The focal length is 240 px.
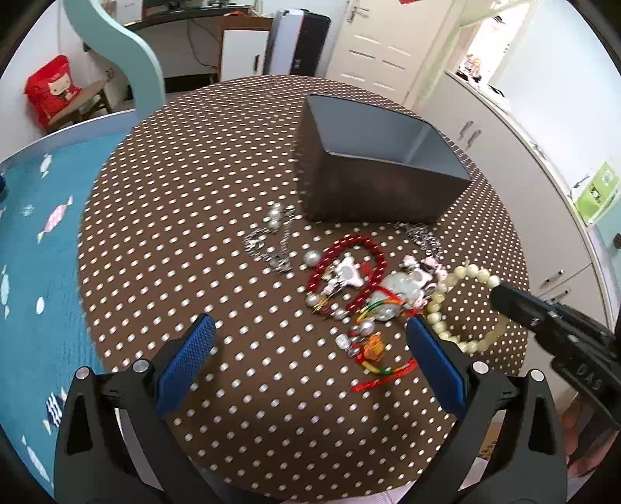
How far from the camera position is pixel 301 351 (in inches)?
5.38

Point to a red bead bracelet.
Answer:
[349,268]

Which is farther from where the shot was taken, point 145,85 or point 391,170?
point 145,85

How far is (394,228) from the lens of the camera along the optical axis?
206 mm

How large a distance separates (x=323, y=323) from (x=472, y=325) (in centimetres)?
14.3

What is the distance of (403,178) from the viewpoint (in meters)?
0.158

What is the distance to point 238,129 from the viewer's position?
23.3cm

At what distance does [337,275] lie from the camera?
164 millimetres

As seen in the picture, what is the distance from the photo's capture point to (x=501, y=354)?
16.3cm

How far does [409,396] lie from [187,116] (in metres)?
0.360

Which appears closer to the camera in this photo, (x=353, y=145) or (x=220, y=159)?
(x=220, y=159)

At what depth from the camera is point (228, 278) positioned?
5.92 inches

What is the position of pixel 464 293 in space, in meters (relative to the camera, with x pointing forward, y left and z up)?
(0.189, -0.145, -0.042)

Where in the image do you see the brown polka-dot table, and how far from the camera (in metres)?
(186, 240), 0.155 metres

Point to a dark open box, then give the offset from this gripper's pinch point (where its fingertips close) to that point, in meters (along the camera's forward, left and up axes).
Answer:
[380,171], offset (0.018, -0.047, 0.088)

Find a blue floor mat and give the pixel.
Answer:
(35, 271)

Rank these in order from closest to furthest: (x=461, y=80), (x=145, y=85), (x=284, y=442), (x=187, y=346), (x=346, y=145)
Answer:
(x=187, y=346) < (x=284, y=442) < (x=346, y=145) < (x=145, y=85) < (x=461, y=80)

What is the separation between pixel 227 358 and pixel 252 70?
1.589 meters

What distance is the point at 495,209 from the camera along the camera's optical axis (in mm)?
287

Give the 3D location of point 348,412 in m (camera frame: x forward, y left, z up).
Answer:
(0.122, -0.023, -0.101)

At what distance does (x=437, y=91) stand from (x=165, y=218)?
1.404 m
